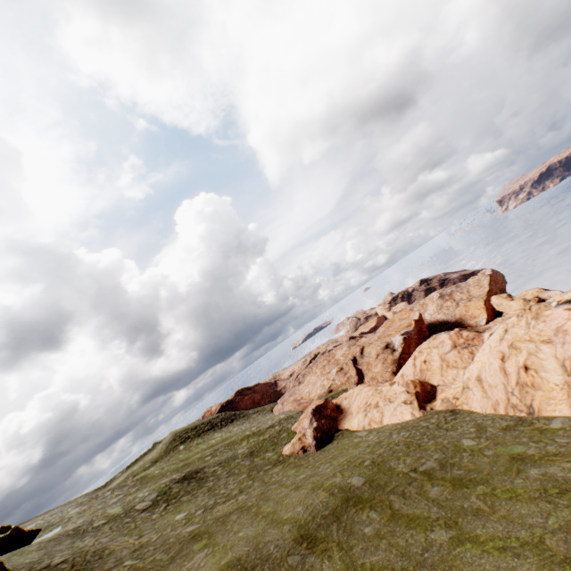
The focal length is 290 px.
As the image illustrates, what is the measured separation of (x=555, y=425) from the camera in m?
15.9

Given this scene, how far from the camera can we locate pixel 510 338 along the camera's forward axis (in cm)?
2059

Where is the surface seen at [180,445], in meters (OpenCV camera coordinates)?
(-20.72, 31.66, 56.44)

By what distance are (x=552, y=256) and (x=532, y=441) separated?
84.5 m

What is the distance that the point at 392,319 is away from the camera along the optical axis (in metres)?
68.7

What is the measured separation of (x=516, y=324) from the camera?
69.6ft

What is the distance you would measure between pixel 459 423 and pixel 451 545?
1180 centimetres

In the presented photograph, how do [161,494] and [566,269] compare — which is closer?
[161,494]

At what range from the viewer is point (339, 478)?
1755 cm

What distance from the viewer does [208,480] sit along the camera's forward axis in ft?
93.5

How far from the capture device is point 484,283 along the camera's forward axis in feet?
222

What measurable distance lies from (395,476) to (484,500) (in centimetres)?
471

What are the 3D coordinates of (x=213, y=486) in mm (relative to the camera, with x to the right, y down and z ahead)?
(-6710, 18795, 26672)

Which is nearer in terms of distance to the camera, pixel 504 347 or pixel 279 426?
pixel 504 347

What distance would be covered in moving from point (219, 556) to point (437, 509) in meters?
11.1

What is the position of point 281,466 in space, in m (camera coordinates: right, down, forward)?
(-0.39, 17.38, 27.47)

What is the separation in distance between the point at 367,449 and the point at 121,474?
256 feet

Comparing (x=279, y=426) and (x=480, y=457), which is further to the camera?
(x=279, y=426)

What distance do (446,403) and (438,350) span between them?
32.6ft

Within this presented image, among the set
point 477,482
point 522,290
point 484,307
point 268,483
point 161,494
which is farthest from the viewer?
point 522,290

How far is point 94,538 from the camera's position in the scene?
805 inches

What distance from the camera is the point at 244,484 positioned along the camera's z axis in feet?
83.8

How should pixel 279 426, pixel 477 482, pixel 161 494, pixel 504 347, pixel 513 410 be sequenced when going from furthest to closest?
pixel 279 426
pixel 161 494
pixel 504 347
pixel 513 410
pixel 477 482
